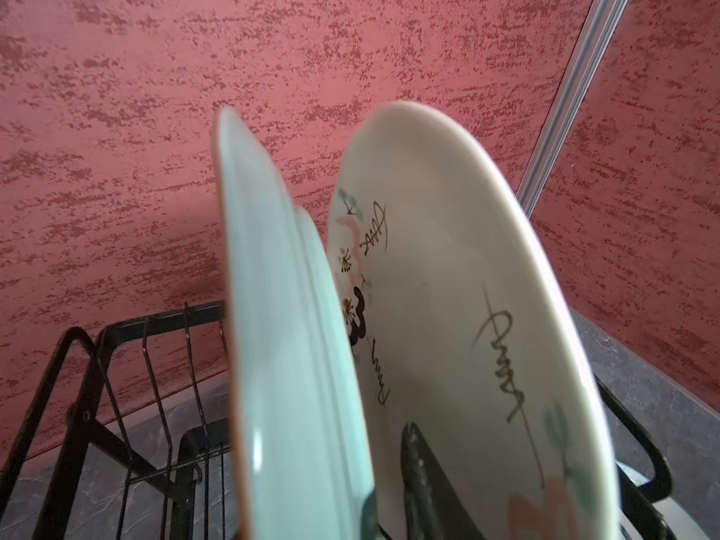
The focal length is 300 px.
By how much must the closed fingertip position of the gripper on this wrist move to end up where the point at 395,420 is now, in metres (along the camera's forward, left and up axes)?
(0.062, -0.020, -0.021)

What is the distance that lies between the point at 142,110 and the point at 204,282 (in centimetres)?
18.2

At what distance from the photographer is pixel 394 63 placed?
13.11 inches

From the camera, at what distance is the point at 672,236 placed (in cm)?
48.6

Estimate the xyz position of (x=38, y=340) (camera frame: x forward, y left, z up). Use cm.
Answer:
(30.0, 32.2, -6.6)

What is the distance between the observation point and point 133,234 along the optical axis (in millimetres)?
290

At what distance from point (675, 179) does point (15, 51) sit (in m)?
0.75

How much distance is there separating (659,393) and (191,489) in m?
0.65

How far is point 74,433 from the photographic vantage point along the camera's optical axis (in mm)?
159

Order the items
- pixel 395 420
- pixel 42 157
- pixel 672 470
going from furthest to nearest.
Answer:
pixel 672 470 → pixel 42 157 → pixel 395 420

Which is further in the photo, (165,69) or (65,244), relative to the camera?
(65,244)

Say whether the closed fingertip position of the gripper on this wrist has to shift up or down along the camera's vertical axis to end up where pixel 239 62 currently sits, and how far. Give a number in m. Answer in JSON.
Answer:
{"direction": "up", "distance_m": 0.216}

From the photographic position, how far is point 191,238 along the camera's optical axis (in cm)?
32.2

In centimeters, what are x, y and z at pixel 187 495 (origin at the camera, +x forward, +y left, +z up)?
(30.0, 17.1, -20.9)

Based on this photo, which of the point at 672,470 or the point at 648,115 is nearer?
the point at 672,470

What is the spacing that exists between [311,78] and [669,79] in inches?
20.41

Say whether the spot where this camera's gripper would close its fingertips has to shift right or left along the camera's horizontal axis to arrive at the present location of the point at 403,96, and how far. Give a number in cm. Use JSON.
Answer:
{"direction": "right", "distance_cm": 5.4}

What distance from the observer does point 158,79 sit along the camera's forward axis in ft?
0.77

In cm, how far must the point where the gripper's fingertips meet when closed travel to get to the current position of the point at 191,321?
17.7

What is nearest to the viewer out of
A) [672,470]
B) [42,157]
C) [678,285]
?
[42,157]

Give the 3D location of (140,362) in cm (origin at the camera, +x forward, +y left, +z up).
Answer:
(38.2, 27.8, -11.0)

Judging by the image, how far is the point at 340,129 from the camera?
34.2 centimetres

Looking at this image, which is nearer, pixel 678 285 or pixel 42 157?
pixel 42 157

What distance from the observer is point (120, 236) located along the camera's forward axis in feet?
0.93

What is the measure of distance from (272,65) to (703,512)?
2.154 feet

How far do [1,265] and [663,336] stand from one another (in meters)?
0.89

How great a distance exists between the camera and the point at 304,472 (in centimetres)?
6.2
